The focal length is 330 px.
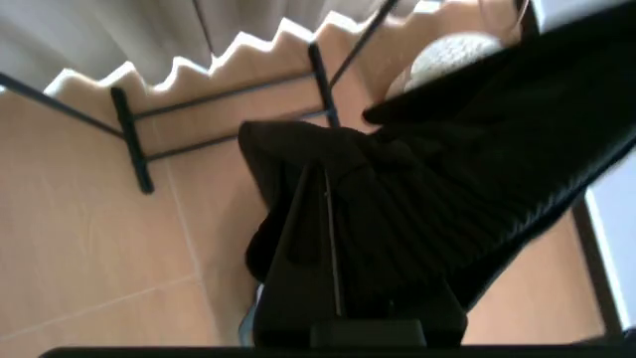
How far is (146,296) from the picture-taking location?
1.16 m

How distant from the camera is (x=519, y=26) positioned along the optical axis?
1526 millimetres

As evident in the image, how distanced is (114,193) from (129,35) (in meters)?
0.57

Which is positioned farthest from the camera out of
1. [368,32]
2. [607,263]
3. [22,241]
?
[607,263]

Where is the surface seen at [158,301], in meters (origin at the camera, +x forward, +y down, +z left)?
(1.163, 0.444, 0.566)

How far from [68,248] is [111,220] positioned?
0.17 metres

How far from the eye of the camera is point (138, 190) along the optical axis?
118.5 cm

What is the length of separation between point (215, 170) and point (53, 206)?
1.853 feet

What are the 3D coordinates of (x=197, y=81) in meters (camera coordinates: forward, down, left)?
(1.248, -0.376, 0.455)

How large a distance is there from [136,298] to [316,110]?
968mm

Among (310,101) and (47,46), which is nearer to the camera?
(47,46)

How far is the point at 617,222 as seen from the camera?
1.34m

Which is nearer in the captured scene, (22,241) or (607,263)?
(22,241)

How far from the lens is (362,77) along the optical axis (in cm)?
136.9

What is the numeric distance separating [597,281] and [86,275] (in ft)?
6.86

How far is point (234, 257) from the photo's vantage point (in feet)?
4.02

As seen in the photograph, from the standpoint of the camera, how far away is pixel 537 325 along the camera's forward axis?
4.616 ft

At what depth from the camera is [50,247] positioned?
1.12m

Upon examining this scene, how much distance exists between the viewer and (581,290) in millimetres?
1462

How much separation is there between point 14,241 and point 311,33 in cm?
129.7

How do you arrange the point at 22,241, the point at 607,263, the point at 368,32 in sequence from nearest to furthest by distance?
the point at 368,32, the point at 22,241, the point at 607,263

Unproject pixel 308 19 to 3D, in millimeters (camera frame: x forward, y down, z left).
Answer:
(1186, -582, 26)

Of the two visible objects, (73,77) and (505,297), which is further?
(505,297)
